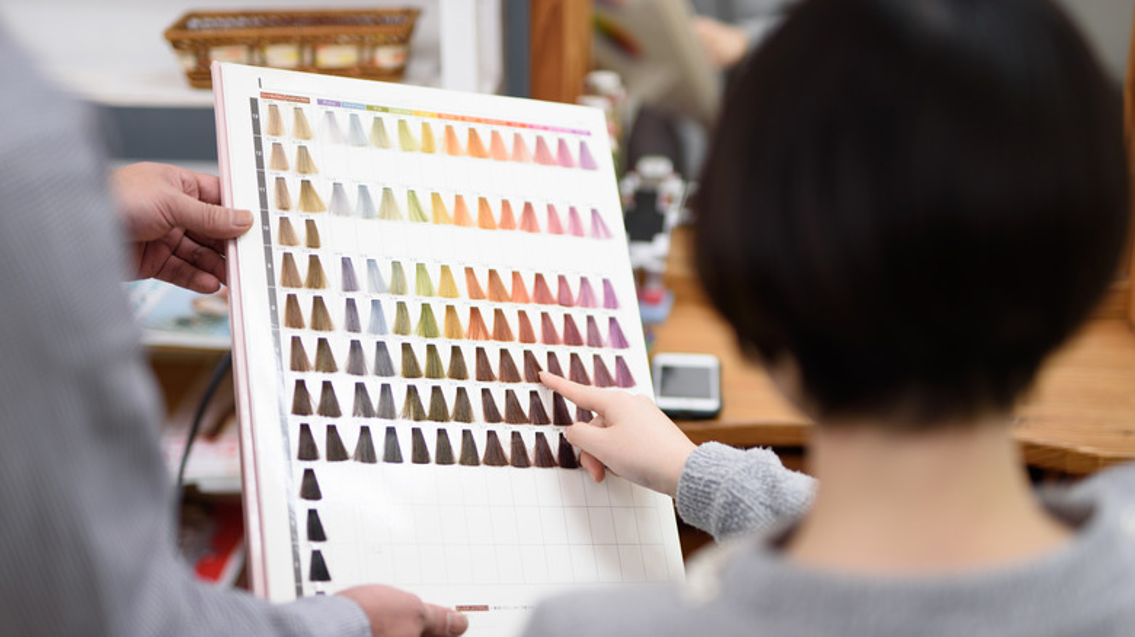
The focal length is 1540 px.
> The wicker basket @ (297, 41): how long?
Looks like 0.25 meters.
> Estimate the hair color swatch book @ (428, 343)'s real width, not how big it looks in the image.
Around 0.29 meters, I'd say.
